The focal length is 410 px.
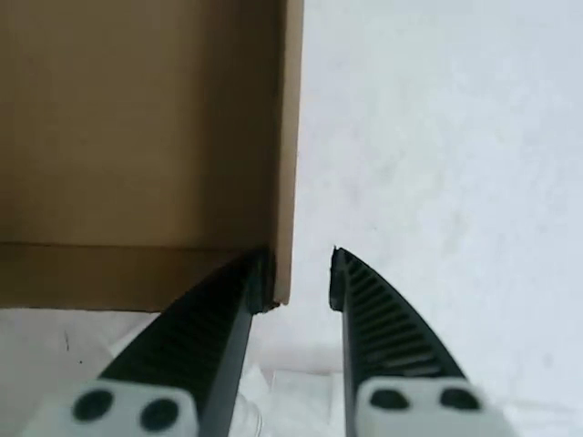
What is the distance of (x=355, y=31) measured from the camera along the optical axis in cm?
16.6

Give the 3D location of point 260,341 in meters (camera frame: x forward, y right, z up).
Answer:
(0.183, -0.018, -0.055)

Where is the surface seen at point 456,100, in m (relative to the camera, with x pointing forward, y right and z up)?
(0.173, 0.066, 0.050)

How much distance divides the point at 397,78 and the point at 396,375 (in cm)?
12.6

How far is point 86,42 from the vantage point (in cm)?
15.5

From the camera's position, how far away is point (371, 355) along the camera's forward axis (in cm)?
9.1

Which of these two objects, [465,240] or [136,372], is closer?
[136,372]

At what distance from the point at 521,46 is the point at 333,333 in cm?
14.6

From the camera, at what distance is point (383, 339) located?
9.6 centimetres

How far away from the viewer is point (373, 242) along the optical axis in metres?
0.179

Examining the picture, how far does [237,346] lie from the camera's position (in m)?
0.107

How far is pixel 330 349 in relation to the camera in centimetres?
18.5

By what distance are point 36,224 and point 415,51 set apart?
0.549 ft

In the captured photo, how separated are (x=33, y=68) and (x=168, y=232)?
79 millimetres

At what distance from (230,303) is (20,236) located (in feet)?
0.353

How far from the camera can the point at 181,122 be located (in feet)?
0.529

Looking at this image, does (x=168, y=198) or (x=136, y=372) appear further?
(x=168, y=198)

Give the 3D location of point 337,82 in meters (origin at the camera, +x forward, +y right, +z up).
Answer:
(0.168, 0.015, 0.056)

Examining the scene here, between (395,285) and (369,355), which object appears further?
(395,285)

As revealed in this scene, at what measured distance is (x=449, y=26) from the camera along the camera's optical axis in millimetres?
168

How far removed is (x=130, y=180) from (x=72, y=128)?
0.029 meters
